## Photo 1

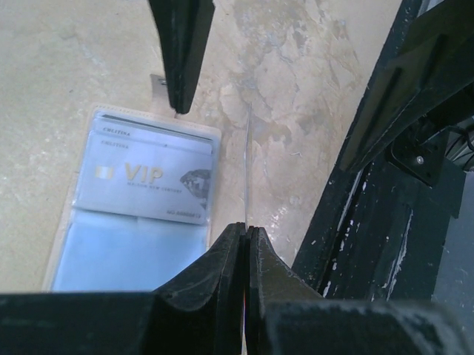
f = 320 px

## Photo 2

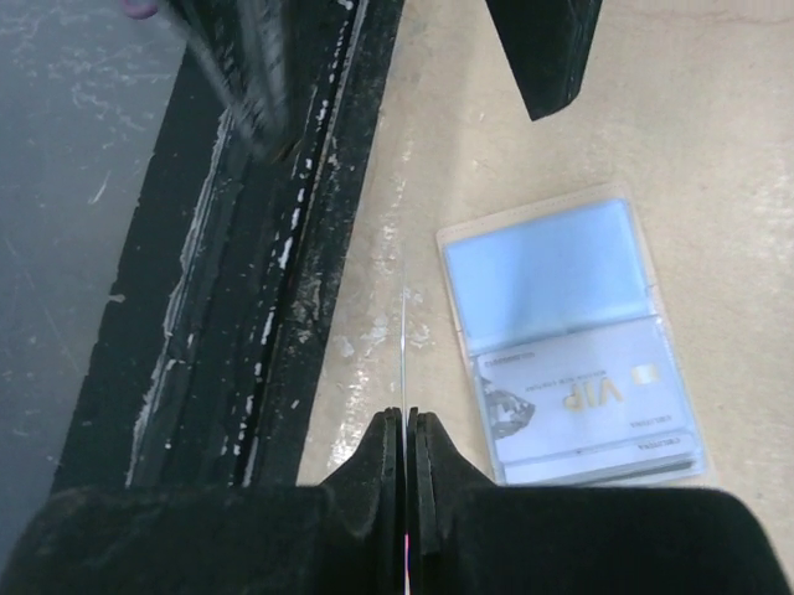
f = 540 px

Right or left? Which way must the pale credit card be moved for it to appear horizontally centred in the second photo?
Left
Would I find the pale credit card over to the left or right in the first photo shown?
Left
